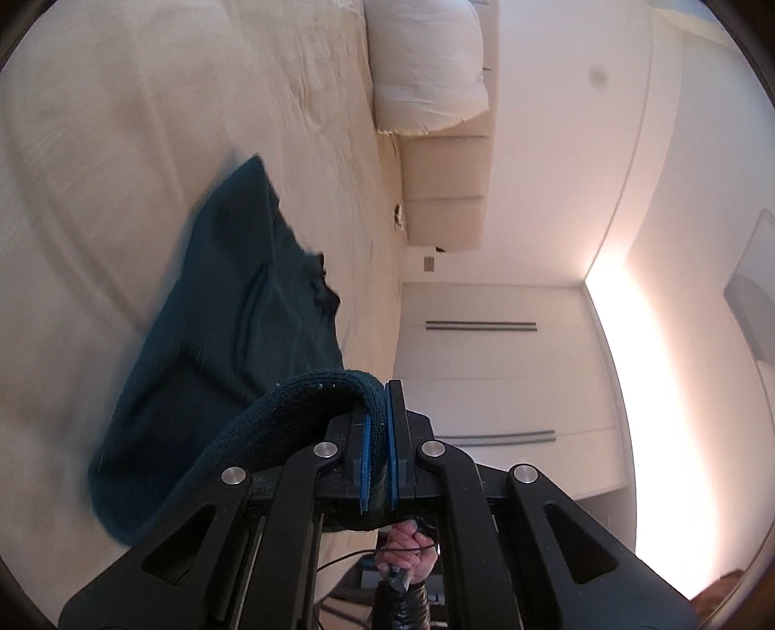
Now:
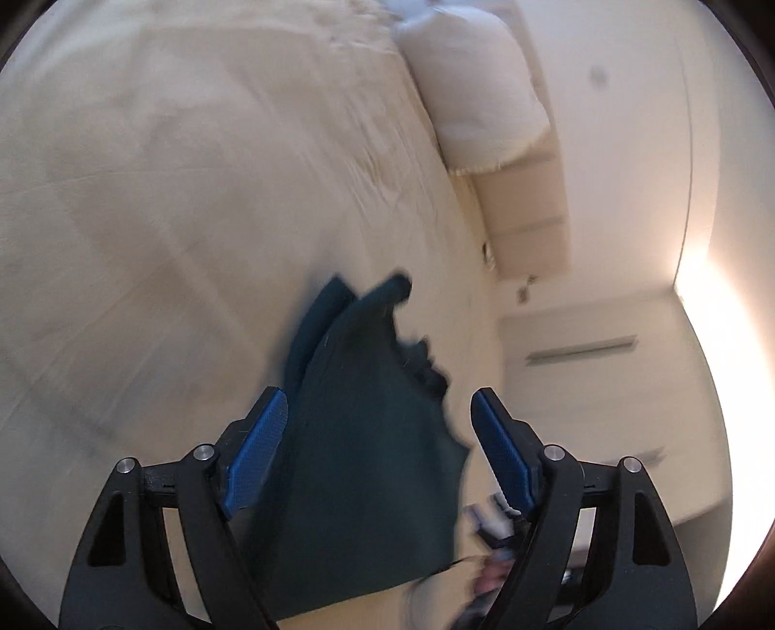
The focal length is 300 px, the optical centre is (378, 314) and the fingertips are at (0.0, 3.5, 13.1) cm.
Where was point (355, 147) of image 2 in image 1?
[293, 73]
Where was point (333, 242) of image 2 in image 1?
[256, 134]
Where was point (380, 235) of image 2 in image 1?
[298, 149]
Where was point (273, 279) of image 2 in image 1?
[204, 140]
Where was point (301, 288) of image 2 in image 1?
[224, 157]
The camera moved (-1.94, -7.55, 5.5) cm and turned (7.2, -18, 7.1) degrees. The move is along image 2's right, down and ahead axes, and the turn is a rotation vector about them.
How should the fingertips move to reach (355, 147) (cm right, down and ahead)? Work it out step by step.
Match in image 1: (293, 73)
Lens distortion: too large to triangulate
Estimated depth ~ 28.0 cm
Right of the camera ~ -2.5 cm
Down from the camera ~ -17.6 cm
From the fingertips = (right, down, depth) - fingertips = (-2.5, -17.6, 28.0) - (0.0, 3.5, 13.1) = (-2.5, -21.1, 14.9) cm
Between the fingers? no
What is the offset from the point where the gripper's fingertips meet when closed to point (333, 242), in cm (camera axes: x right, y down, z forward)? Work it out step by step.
Match in image 1: (256, 134)
Lens distortion: too large to triangulate
Estimated depth ~ 22.2 cm
Right of the camera ~ -3.5 cm
Down from the camera ~ -5.5 cm
From the fingertips = (right, down, depth) - fingertips = (-3.5, -5.5, 22.2) - (0.0, 3.5, 13.1) = (-3.5, -9.0, 9.1) cm
Between the fingers? no
